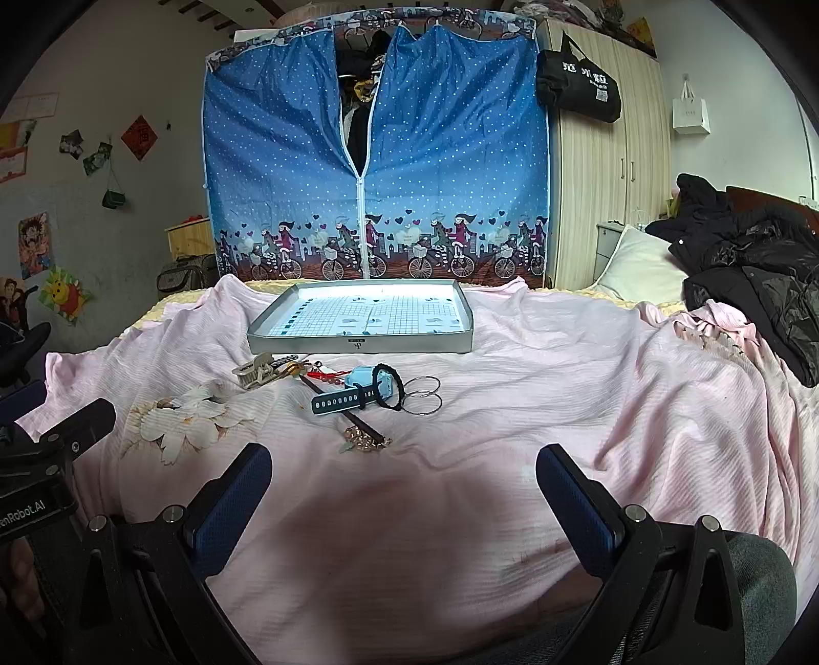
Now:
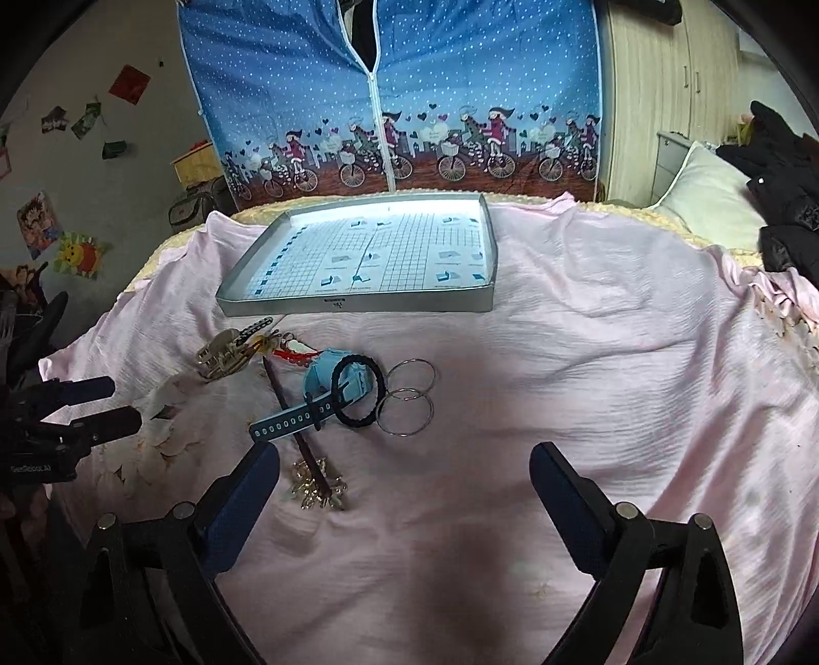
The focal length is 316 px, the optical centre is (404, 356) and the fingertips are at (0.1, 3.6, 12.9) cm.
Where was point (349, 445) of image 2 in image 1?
[388, 417]
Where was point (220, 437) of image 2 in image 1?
[275, 415]
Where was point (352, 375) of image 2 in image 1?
[383, 378]
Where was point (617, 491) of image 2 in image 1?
[576, 430]
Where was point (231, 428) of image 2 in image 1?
[285, 409]
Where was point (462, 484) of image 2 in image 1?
[473, 434]
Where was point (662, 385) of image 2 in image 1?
[599, 379]
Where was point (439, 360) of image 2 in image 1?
[440, 376]
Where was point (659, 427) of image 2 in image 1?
[601, 398]
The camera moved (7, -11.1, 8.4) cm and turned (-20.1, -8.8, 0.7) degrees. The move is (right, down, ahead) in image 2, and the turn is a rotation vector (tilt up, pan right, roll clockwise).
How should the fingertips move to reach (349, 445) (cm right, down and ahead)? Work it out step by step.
In image 1: (388, 417)
Lens distortion: small
With the camera's turn undone = (388, 417) rotated by (20.1, 8.8, -0.7) degrees = (437, 305)
Shift in y = 305 − 445 = -140 px
Pixels from centre = 305 − 356 = -51 px
Depth = (focal length × move down − pixels from centre × move ahead) ÷ shift = (316 × (-11.1) − (-51) × 8.4) ÷ (-140) = (-3507.6 − (-428.4)) ÷ (-140) = -3079.2 ÷ (-140) = 22.0 cm
Right of the camera ≈ -4.0 cm
Down from the camera ≈ 6.4 cm
From the fingertips = (right, down, depth) − fingertips = (-4.0, 6.4, 22.0) − (0.1, 3.6, 12.9) = (-4.1, 2.8, 9.1) cm
Between the fingers? no
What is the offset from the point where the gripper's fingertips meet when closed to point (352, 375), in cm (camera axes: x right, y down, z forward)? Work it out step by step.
In image 1: (383, 378)
Lens distortion: small
With the camera's turn undone = (383, 378) rotated by (20.1, 8.8, -0.7) degrees = (432, 264)
Shift in y = 264 − 375 = -111 px
Pixels from centre = 264 − 356 = -92 px
Depth = (focal length × move down − pixels from centre × move ahead) ÷ shift = (316 × (-11.1) − (-92) × 8.4) ÷ (-111) = (-3507.6 − (-772.8)) ÷ (-111) = -2734.8 ÷ (-111) = 24.6 cm
Right of the camera = (x − centre x) × depth ÷ focal length = (352 − 404) × 24.6 ÷ 316 = -4.0 cm
Down from the camera = (y − centre y) × depth ÷ focal length = (375 − 356) × 24.6 ÷ 316 = 1.5 cm
From the fingertips = (right, down, depth) − fingertips = (-4.0, 1.5, 24.6) − (0.1, 3.6, 12.9) = (-4.1, -2.1, 11.7) cm
Between the fingers? no
